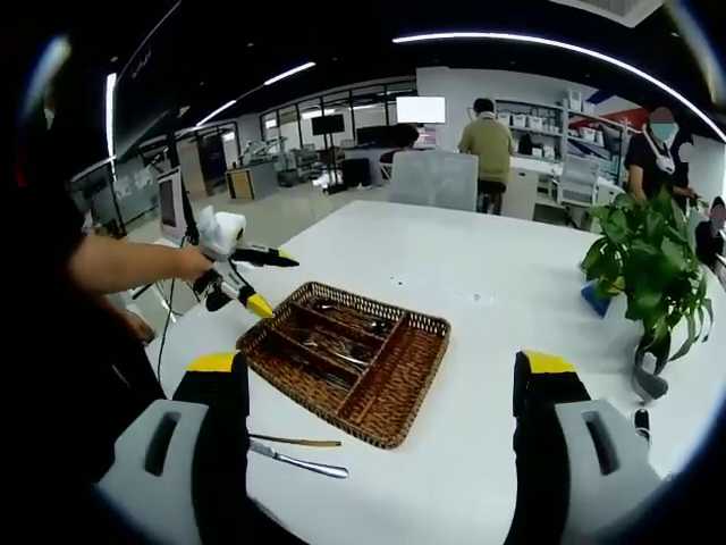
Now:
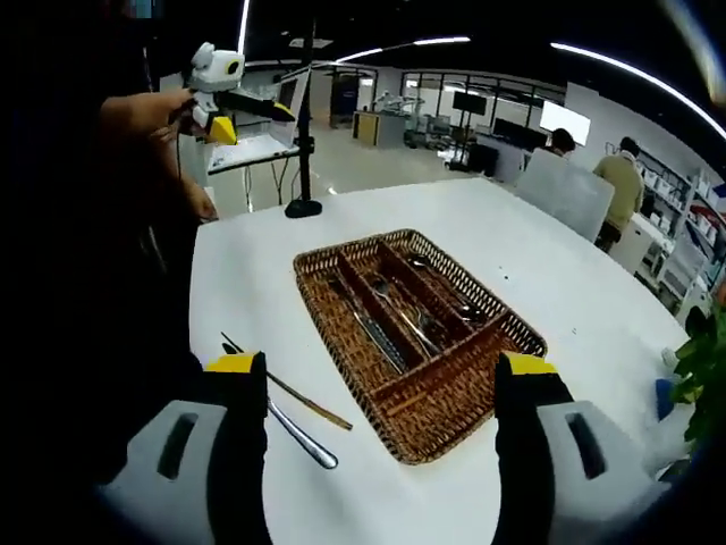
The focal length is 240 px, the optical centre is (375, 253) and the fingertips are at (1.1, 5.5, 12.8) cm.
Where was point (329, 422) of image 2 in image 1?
[322, 447]
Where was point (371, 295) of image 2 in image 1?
[302, 348]
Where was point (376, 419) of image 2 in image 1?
[351, 429]
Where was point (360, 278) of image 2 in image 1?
[288, 339]
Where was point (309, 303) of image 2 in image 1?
[262, 374]
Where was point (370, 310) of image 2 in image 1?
[307, 358]
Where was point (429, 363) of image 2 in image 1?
[363, 376]
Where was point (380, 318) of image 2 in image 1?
[317, 361]
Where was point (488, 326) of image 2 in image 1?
[395, 330]
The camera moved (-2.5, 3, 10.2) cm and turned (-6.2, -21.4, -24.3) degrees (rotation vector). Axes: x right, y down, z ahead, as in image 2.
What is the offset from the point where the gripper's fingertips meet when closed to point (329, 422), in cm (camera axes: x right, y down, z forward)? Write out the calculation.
Same point in image 1: (322, 447)
Lens distortion: too large to triangulate
Depth ≈ 22.2 cm
Right of the camera ≈ -5.2 cm
Down from the camera ≈ 19.5 cm
From the fingertips = (right, down, depth) − fingertips = (-5.2, 19.5, 22.2) − (1.1, 5.5, 12.8) = (-6.3, 14.0, 9.4) cm
Would the fingertips close on that exact spot? no
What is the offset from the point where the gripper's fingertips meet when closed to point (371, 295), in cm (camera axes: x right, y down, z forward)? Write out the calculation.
Same point in image 1: (302, 348)
Lens distortion: small
Without the rotation = (302, 348) rotated by (6.2, 21.4, 24.3) degrees = (368, 298)
Shift in x = 368 − 371 = -3 px, too small to triangulate
Depth ≈ 34.0 cm
Right of the camera ≈ -0.6 cm
Down from the camera ≈ 6.1 cm
From the fingertips = (right, down, depth) − fingertips = (-0.6, 6.1, 34.0) − (1.1, 5.5, 12.8) = (-1.7, 0.6, 21.2) cm
Would the fingertips close on that exact spot? no
